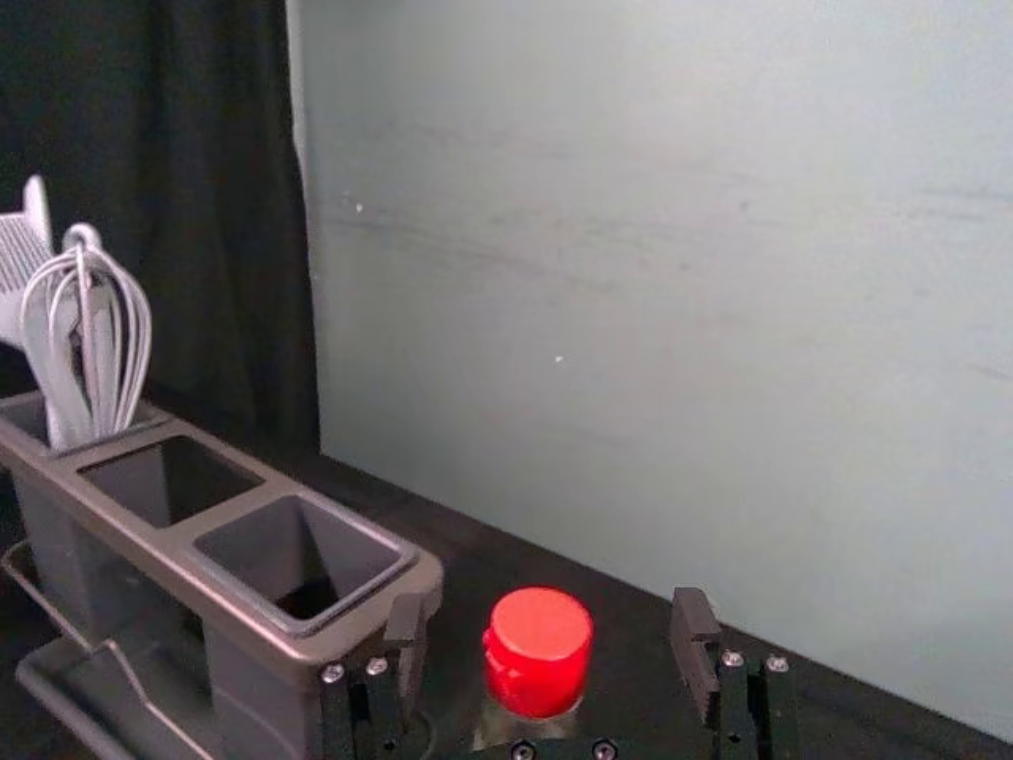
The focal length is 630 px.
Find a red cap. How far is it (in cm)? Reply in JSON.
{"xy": [535, 640], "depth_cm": 17.3}
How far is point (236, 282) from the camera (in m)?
0.898
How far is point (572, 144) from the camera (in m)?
0.691
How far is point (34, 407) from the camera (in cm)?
29.1
